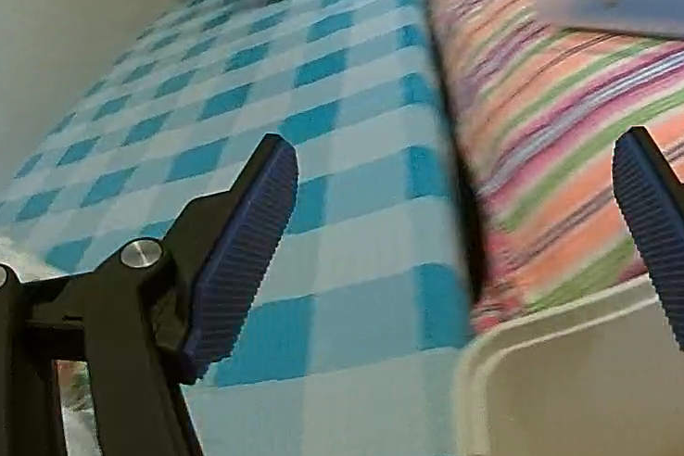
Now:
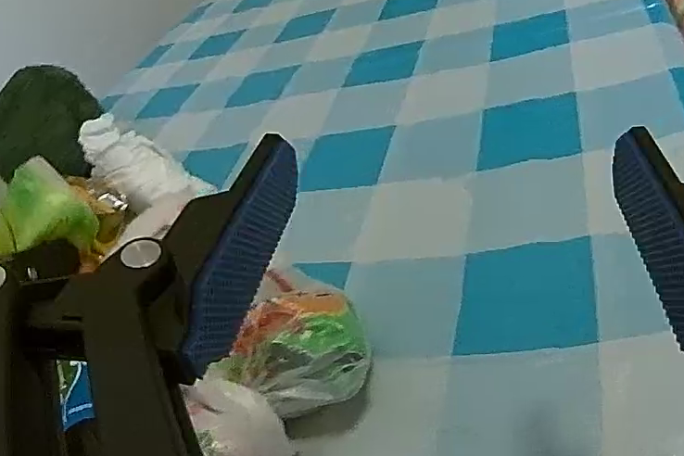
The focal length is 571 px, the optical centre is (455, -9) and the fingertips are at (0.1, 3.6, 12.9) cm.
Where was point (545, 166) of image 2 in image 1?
[294, 239]
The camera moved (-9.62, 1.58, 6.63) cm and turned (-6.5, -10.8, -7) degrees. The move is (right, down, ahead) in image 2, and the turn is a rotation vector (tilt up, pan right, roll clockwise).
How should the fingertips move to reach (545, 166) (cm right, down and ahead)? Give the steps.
In image 1: (294, 239)
Lens distortion: too large to triangulate
Depth ≈ 27.6 cm
Right of the camera ≈ 4.6 cm
Down from the camera ≈ 8.8 cm
Offset = (right, down, depth) - fingertips = (4.6, 8.8, 27.6) - (0.1, 3.6, 12.9) = (4.5, 5.2, 14.7) cm
Between the fingers? no
